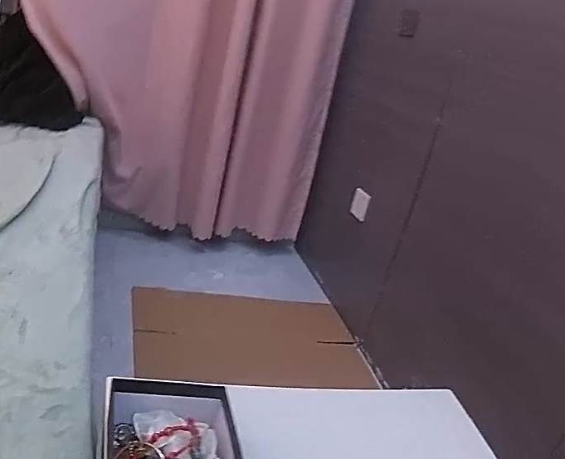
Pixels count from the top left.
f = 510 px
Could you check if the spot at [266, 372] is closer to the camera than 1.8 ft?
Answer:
No
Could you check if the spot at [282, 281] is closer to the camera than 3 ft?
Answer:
No
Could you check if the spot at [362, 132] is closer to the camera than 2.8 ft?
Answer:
No
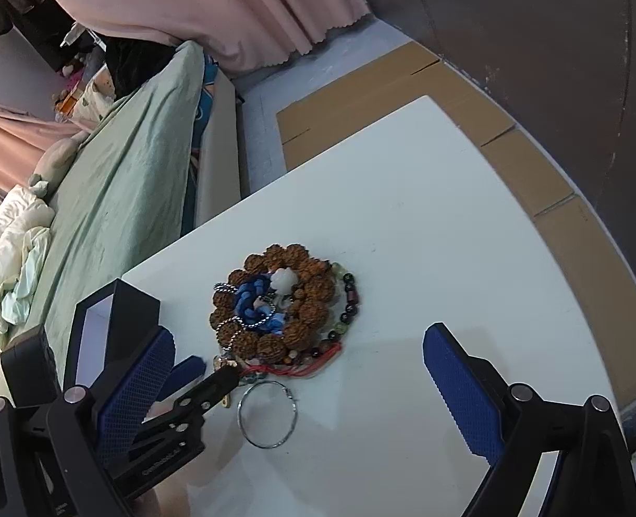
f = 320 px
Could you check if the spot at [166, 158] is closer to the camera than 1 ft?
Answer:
No
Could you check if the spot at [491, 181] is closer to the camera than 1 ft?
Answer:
Yes
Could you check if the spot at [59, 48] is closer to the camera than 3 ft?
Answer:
No
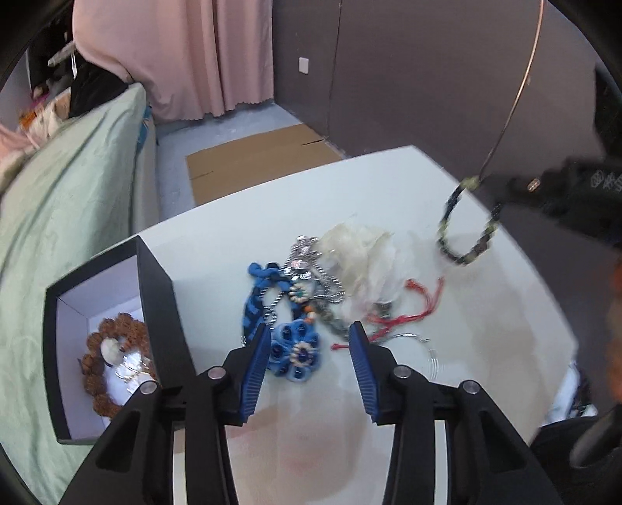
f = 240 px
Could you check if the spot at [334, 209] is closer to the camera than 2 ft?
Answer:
Yes
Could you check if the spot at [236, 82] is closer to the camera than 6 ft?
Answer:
Yes
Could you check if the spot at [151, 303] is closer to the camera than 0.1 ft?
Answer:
No
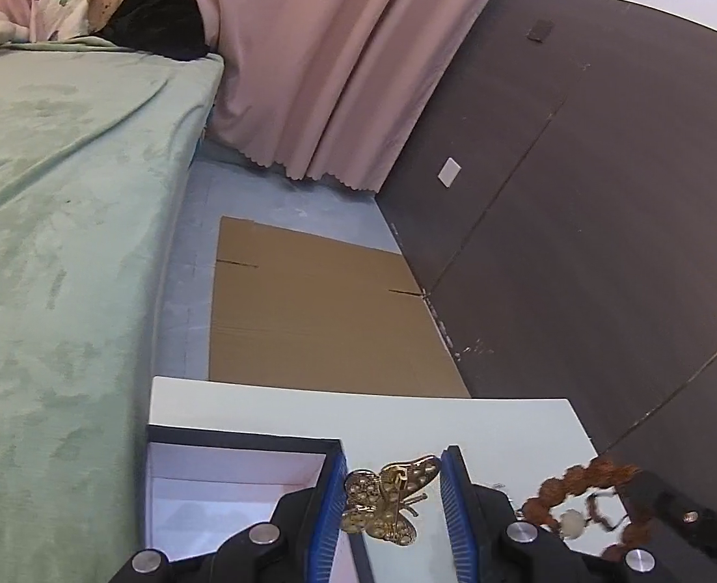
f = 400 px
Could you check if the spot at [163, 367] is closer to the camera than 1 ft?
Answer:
No
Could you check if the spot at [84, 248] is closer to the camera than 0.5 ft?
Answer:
No
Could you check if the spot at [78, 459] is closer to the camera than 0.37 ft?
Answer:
No
